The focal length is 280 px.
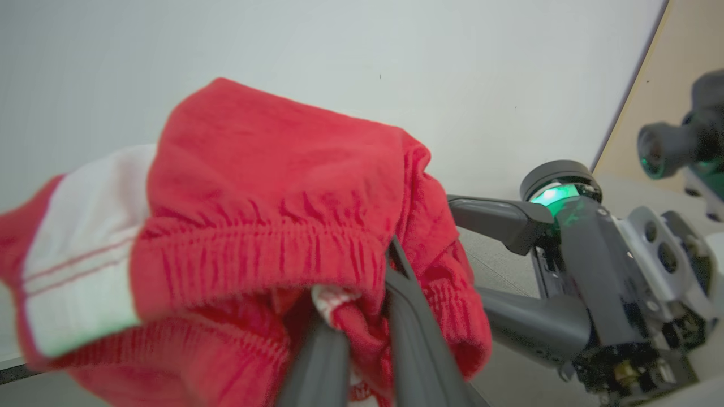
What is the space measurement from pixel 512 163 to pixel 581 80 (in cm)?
44.3

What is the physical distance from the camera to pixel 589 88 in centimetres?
111.7

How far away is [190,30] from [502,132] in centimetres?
92.4

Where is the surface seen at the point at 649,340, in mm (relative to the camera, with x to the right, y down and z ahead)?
(94, 41, 85)

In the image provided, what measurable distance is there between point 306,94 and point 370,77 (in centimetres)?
15.7

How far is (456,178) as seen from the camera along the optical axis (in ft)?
3.063

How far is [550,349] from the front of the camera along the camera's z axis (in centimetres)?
9.5

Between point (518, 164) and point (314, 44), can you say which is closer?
point (314, 44)

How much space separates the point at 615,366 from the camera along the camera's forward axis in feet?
0.308

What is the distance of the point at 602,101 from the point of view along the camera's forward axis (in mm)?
1209

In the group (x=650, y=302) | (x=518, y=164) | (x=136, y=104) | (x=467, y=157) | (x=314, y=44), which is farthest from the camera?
(x=518, y=164)

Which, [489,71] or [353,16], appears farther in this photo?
[489,71]

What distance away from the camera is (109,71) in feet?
1.312

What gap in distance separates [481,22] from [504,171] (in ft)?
1.780

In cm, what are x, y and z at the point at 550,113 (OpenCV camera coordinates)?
(72.6, -39.5, 104.4)

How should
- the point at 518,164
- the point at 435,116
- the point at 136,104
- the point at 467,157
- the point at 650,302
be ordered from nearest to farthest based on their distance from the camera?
the point at 650,302 → the point at 136,104 → the point at 435,116 → the point at 467,157 → the point at 518,164

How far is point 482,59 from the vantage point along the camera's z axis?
2.495ft

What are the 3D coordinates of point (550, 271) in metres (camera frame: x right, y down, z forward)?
(0.091, 0.027, 0.132)

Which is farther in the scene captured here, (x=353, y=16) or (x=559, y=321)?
(x=353, y=16)

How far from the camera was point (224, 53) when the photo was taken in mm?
468

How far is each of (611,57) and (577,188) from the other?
4.808 feet

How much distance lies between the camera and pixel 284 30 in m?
0.498

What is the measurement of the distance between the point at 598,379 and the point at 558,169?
111 mm
